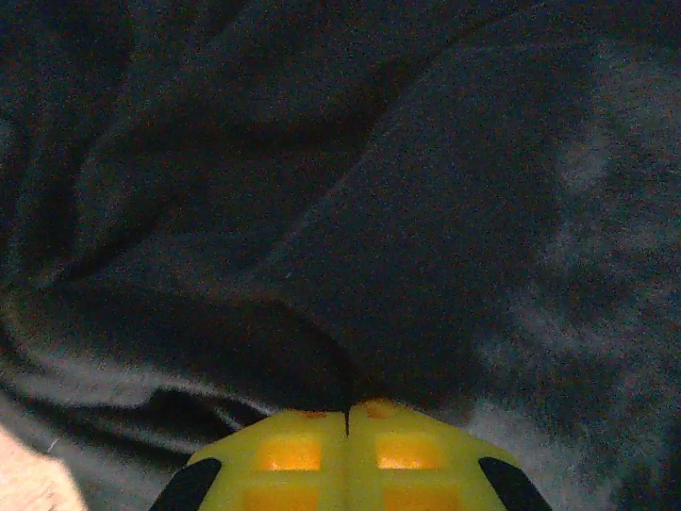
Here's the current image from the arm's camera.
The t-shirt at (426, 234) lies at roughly 119mm from the camera.
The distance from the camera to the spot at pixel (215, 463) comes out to 63mm.
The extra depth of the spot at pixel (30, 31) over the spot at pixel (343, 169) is 22mm.
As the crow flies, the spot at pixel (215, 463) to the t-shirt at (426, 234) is 81mm.
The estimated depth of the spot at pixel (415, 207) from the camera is 121mm.
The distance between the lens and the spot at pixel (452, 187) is 122mm.
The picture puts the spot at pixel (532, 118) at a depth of 128mm.
